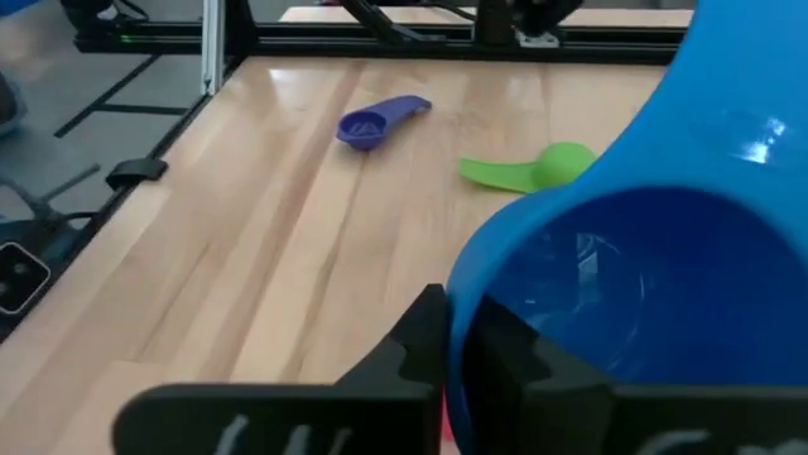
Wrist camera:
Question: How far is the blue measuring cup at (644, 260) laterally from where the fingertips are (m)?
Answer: Right 0.062 meters.

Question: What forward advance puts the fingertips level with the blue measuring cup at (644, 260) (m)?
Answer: 0.017 meters.

